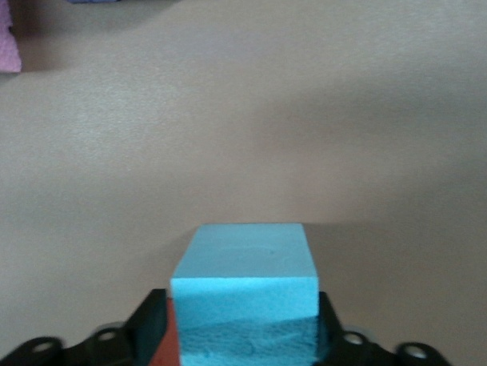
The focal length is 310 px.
From the tips of the fingers, how far is it to the light blue cube at pixel (244, 299) (centimetres)? Number only. -> 4.6
